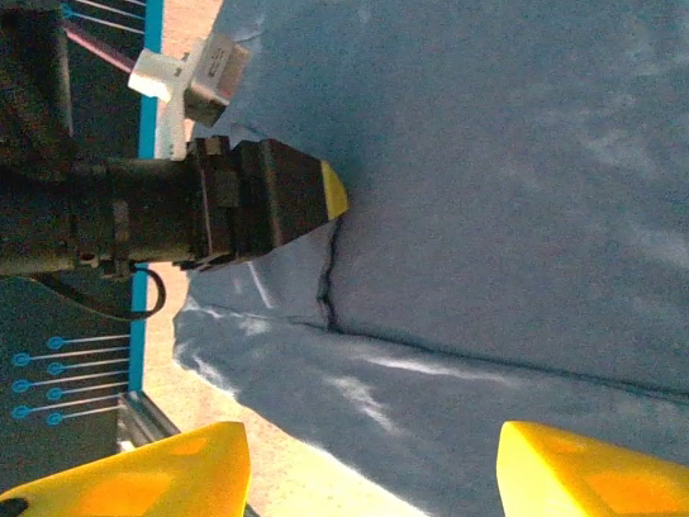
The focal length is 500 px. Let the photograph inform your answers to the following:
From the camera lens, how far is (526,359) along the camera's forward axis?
0.240m

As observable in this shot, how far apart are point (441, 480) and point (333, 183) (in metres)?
0.183

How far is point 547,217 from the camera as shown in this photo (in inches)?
9.08

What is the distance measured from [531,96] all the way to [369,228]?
0.131 metres

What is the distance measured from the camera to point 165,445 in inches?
3.19

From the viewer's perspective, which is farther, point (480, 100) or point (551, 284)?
point (480, 100)

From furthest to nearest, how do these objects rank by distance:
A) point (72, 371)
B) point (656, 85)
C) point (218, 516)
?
point (72, 371) → point (656, 85) → point (218, 516)

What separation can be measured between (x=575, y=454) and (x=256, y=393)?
395 mm

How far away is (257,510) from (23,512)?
1.399 ft

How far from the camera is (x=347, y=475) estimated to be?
1.134ft

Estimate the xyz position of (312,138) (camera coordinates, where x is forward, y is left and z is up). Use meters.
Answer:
(0.375, 0.024, 0.090)

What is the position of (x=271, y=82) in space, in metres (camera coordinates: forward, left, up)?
(0.420, 0.061, 0.148)

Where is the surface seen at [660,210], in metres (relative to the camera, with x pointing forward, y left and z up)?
(0.194, -0.128, 0.019)

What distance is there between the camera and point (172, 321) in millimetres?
588

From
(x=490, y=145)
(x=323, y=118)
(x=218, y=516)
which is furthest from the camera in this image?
(x=323, y=118)

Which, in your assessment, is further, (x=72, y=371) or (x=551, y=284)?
(x=72, y=371)

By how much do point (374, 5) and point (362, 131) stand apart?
0.081 metres

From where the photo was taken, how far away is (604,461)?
7.0 cm

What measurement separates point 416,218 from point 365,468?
0.561 feet

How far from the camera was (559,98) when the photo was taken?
22.6 centimetres

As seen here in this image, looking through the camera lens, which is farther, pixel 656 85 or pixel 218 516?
pixel 656 85

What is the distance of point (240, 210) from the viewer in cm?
26.9

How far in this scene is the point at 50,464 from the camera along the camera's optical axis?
709 millimetres
